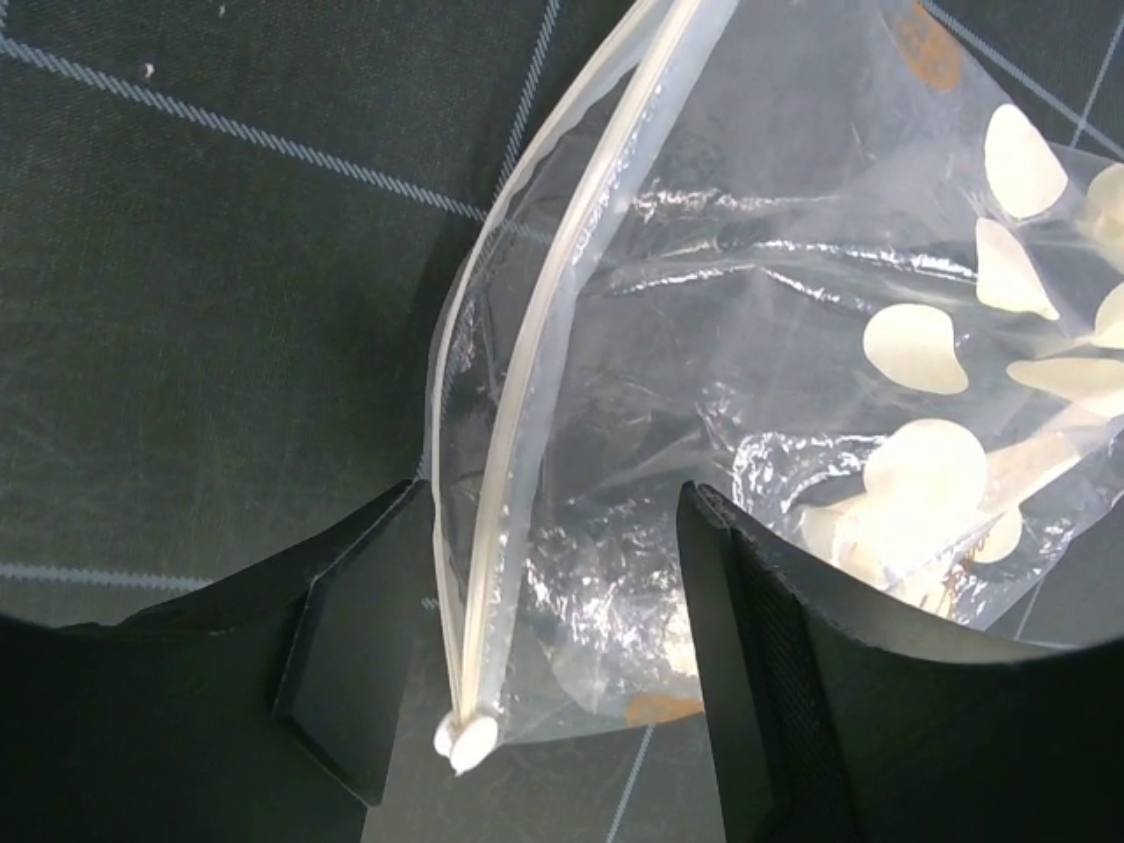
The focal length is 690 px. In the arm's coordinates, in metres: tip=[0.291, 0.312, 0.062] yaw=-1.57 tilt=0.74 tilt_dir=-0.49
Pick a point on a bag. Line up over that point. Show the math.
Bag: pixel (785, 267)
Spot straight below the gripper: (541, 494)
Error right in the picture ≈ 0.074 m
Error up in the picture ≈ 0.050 m
Picture right, in the arm's axes = (cos(yaw), sin(yaw)) = (cos(-1.57), sin(-1.57)) = (0.001, -1.000)
Picture up, in the arm's axes = (-sin(yaw), cos(yaw)) = (1.000, 0.001)
Move = error right · picture right + error up · picture up = 0.074 · (0.001, -1.000) + 0.050 · (1.000, 0.001) = (0.050, -0.074) m
New position = tip + move = (0.291, 0.312) + (0.050, -0.074) = (0.341, 0.238) m
Distance to move = √(0.050² + (-0.074)²) = 0.089 m
Lined up before the move (within 0.02 m)? 0.089 ≥ 0.02, so no
